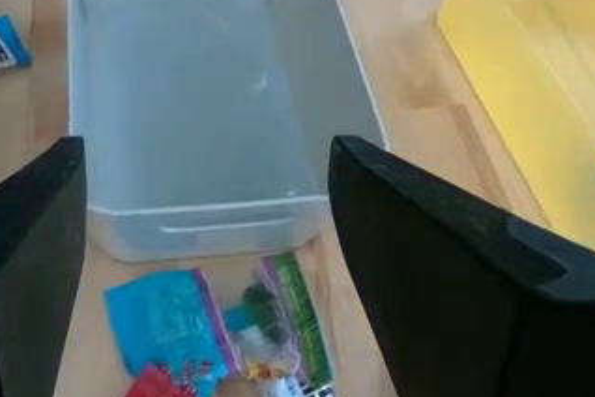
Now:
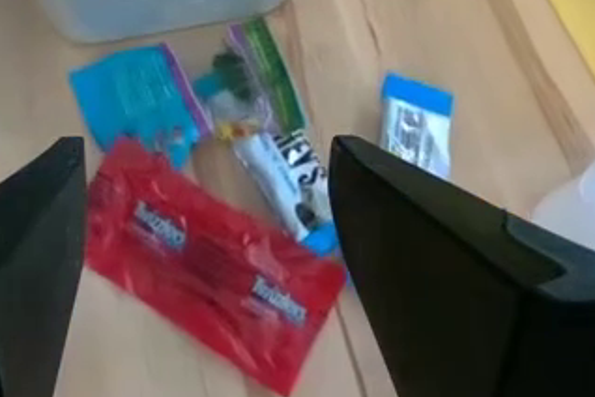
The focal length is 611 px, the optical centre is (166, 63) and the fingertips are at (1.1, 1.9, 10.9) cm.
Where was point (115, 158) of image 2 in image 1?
[141, 385]
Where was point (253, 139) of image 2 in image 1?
[280, 383]
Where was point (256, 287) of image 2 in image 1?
out of view
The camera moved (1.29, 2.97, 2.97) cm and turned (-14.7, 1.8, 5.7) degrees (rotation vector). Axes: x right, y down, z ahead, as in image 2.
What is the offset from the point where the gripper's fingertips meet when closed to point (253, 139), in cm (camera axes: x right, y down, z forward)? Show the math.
In image 1: (280, 383)
Lens distortion: small
With the camera's turn undone = (280, 383) rotated by (14.7, -1.8, -5.7) degrees = (272, 192)
Parallax in y = 192 − 139 = 53 px
Pixels from centre = 192 − 63 = 129 px
Depth = (focal length × move down − pixels from centre × move ahead) / parallax = (611 × 2.97 − 129 × 2.97) / 53 = (1814.67 − 383.13) / 53 = 1431.54 / 53 = 27.0 cm
Right of the camera = (x − centre x) × depth / focal length = (253 − 166) × 27.0 / 611 = 3.8 cm
Down from the camera = (y − centre y) × depth / focal length = (139 − 63) × 27.0 / 611 = 3.4 cm
From the fingertips = (right, down, depth) − fingertips = (3.8, 3.4, 27.0) − (1.1, 1.9, 10.9) = (2.7, 1.5, 16.1) cm
Between the fingers? no
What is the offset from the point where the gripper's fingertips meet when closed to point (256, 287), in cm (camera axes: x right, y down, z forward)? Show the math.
In image 1: out of view, so can't triangulate
Estimated depth ≈ 24.6 cm
Right of the camera = (x − centre x) × depth / focal length = (256 − 166) × 24.6 / 611 = 3.6 cm
Down from the camera = (y − centre y) × depth / focal length = (287 − 63) × 24.6 / 611 = 9.0 cm
From the fingertips = (right, down, depth) − fingertips = (3.6, 9.0, 24.6) − (1.1, 1.9, 10.9) = (2.5, 7.1, 13.7) cm
Between the fingers? no
